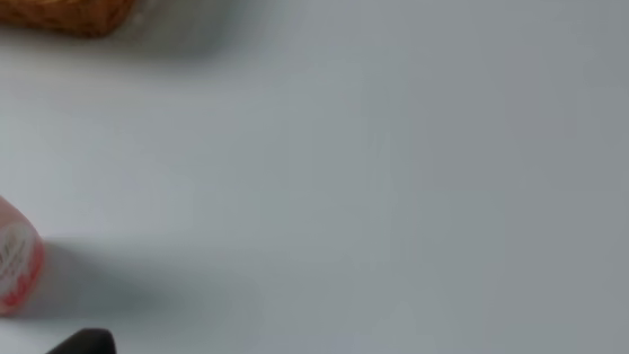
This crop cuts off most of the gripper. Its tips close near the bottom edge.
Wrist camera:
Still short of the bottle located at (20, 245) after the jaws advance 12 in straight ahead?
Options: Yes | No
No
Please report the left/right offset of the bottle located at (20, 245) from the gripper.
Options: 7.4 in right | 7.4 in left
7.4 in left
